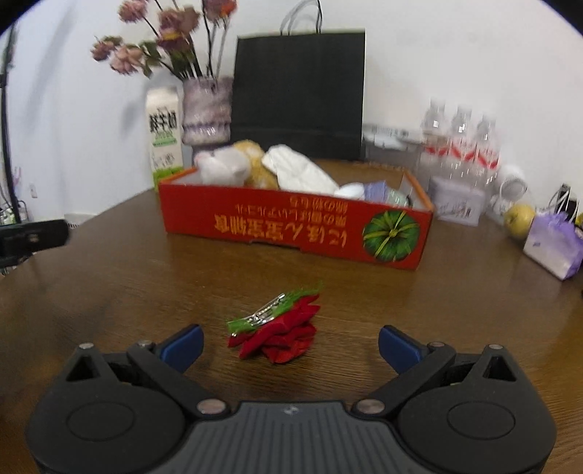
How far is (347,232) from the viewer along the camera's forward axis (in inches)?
10.80

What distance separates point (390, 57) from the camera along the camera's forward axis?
42.2 centimetres

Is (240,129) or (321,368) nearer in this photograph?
(321,368)

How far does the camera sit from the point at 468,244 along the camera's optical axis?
34.3 centimetres

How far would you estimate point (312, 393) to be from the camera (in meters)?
0.153

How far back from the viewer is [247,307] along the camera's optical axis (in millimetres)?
221

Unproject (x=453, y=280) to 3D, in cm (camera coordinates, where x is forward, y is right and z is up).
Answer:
(26.2, 17.8, -1.9)

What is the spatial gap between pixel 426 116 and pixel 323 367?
54.6cm

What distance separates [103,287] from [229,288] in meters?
0.142

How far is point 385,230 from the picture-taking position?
0.261 m

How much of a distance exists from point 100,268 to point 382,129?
48.9cm

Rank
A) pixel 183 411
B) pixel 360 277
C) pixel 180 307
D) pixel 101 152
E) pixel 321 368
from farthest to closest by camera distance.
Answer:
1. pixel 101 152
2. pixel 360 277
3. pixel 180 307
4. pixel 321 368
5. pixel 183 411

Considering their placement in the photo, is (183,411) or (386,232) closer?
(183,411)

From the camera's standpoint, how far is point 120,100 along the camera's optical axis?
602 mm

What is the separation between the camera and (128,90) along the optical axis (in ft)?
1.914

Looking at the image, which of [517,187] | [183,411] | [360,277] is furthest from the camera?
[517,187]

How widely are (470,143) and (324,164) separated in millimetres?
318

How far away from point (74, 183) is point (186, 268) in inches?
39.97

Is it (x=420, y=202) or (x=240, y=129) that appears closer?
(x=420, y=202)

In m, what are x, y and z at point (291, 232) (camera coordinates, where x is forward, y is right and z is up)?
(0.292, -0.001, 0.033)

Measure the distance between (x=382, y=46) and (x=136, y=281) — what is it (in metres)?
0.616

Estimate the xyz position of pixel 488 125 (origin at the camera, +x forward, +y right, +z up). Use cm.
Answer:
(40.3, 41.5, 28.9)

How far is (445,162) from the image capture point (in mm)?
458
